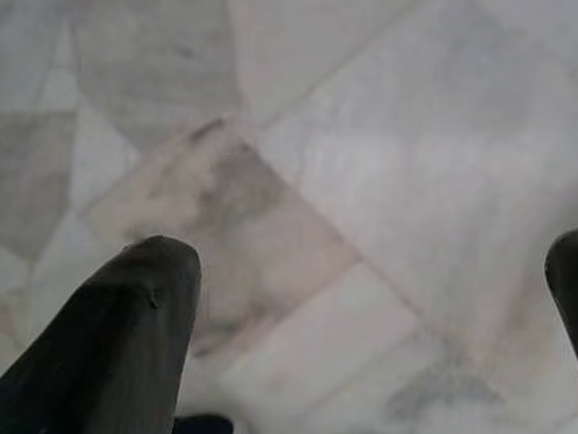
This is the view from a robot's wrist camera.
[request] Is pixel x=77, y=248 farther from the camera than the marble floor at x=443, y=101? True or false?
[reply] True
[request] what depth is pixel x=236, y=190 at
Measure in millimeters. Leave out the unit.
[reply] 756
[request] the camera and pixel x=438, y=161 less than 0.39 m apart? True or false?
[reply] False
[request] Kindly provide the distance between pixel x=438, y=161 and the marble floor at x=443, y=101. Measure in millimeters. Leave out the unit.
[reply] 68
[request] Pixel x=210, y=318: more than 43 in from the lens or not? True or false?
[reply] False
